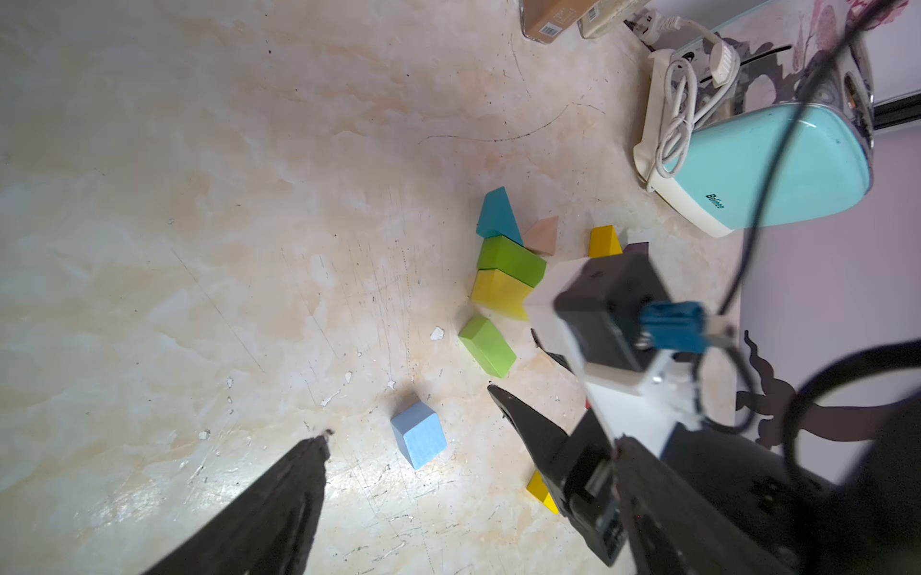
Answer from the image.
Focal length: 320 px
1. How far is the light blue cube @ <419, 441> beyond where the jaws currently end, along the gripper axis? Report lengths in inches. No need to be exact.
4 in
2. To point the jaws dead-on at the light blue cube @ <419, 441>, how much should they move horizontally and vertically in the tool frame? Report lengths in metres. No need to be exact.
0.03 m left, then 0.13 m down
